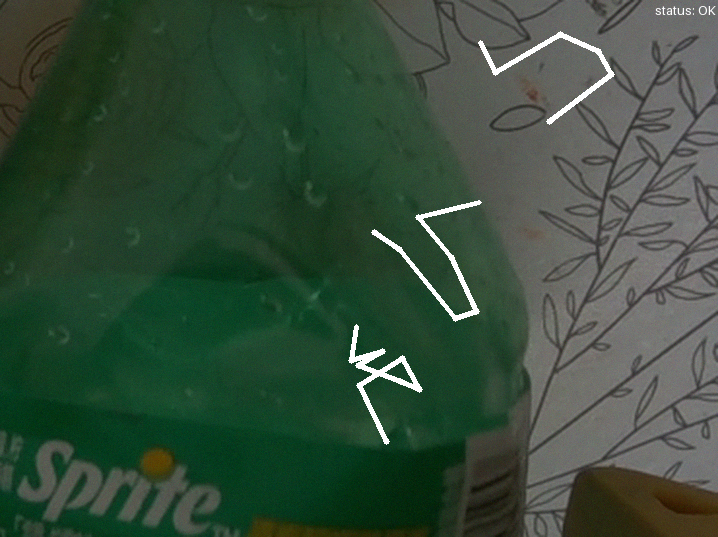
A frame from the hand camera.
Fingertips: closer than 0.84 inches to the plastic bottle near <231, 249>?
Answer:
No.
